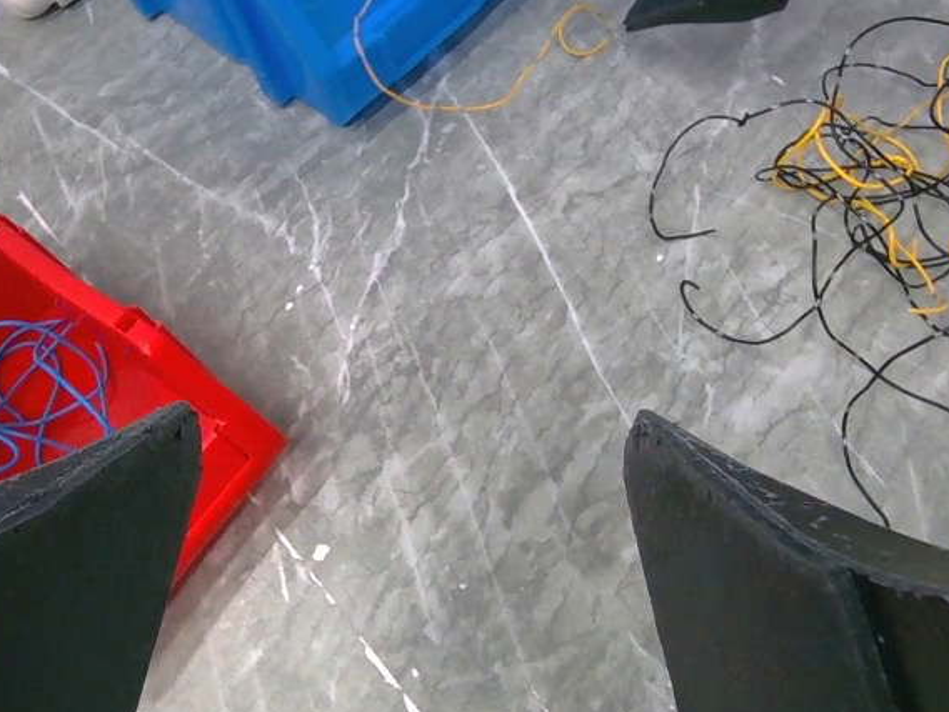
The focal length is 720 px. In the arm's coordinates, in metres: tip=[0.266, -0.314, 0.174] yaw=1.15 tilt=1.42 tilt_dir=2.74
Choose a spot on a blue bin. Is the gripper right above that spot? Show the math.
Blue bin: at (274, 15)
Spot straight below the gripper: (475, 582)
Gap right in the picture ~ -0.082 m
Gap up in the picture ~ 0.232 m
Picture right, in the arm's axes = (cos(yaw), sin(yaw)) = (cos(1.15), sin(1.15)) = (0.408, 0.913)
Picture up, in the arm's axes = (-sin(yaw), cos(yaw)) = (-0.913, 0.408)
Move = gap right * picture right + gap up * picture up = -0.082 * (0.408, 0.913) + 0.232 * (-0.913, 0.408) = (-0.245, 0.020) m
Target = tip + move = (0.266, -0.314) + (-0.245, 0.020) = (0.021, -0.294) m
Length of the move = sqrt((-0.245)**2 + 0.020**2) = 0.246 m
Lined up (within 0.02 m)? 0.246 >= 0.02, so no
